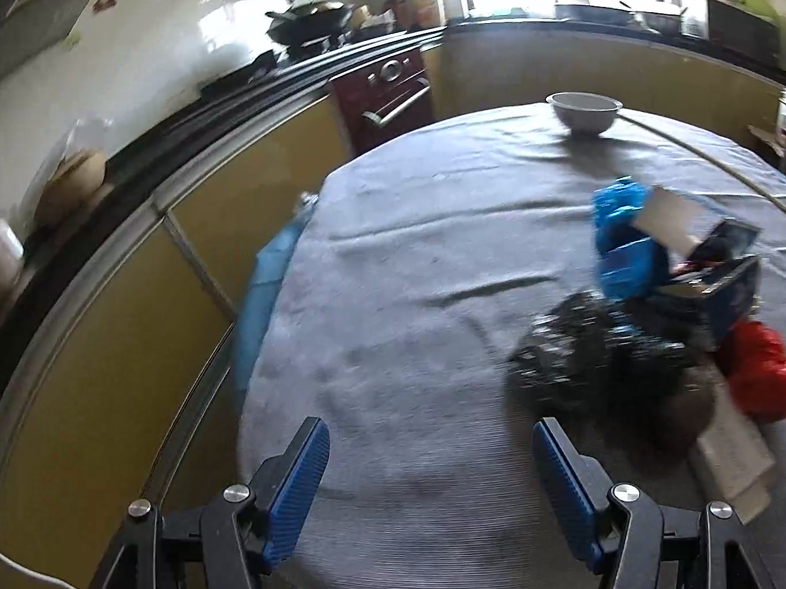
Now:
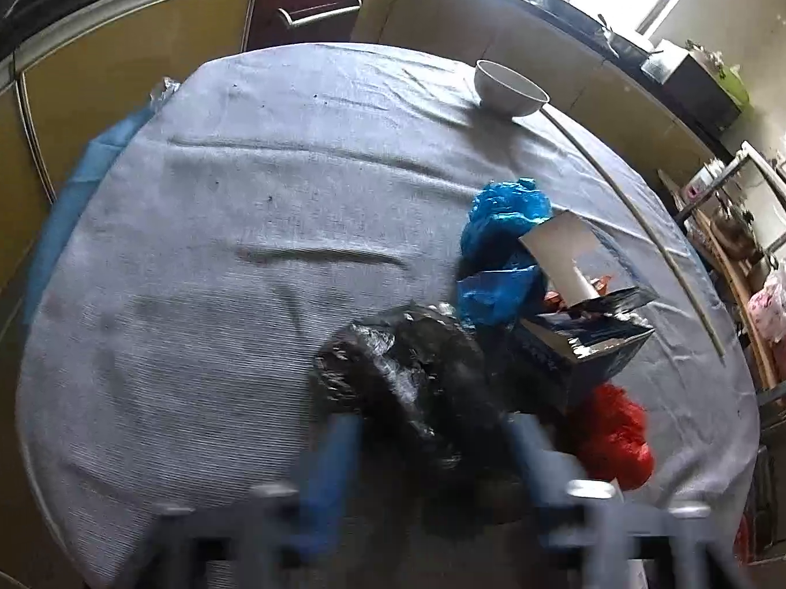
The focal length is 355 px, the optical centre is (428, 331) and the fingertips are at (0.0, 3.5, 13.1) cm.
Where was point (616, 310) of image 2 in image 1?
[732, 254]
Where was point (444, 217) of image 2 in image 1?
[574, 235]
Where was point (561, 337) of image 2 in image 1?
[685, 283]
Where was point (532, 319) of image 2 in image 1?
[665, 284]
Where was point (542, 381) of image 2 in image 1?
[689, 329]
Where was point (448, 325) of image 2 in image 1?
[600, 303]
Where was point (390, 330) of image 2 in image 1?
[559, 322]
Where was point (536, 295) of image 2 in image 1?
[661, 264]
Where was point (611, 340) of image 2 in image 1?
[728, 274]
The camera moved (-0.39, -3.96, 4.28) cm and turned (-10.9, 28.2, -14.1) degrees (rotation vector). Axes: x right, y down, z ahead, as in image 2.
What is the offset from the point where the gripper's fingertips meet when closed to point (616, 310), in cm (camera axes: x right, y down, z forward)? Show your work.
Match in image 1: (732, 254)
Lens distortion: too large to triangulate
Depth by eye ≈ 17.9 cm
Right of the camera ≈ 10.5 cm
Down from the camera ≈ -1.2 cm
From the fingertips = (right, down, depth) − fingertips = (10.5, -1.2, 17.9) − (0.0, 3.5, 13.1) = (10.5, -4.7, 4.8) cm
Is that point where the fingertips would close? no
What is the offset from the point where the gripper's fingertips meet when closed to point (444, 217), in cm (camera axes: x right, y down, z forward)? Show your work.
Match in image 1: (574, 235)
Lens distortion: small
Corrected for the turn = (574, 235) rotated by (10.9, -28.2, 14.1) degrees = (422, 187)
Disparity in y = 187 − 217 = -30 px
Pixels from centre = 187 − 331 = -144 px
Depth = (focal length × move down − pixels from centre × move ahead) / disparity = (355 × (-3.96) − (-144) × 4.28) / (-30) = (-1405.8 − (-616.32)) / (-30) = -789.48 / (-30) = 26.3 cm
Right of the camera ≈ 1.2 cm
Down from the camera ≈ -8.8 cm
From the fingertips = (right, down, depth) − fingertips = (1.2, -8.8, 26.3) − (0.0, 3.5, 13.1) = (1.2, -12.3, 13.2) cm
Is that point where the fingertips would close? no
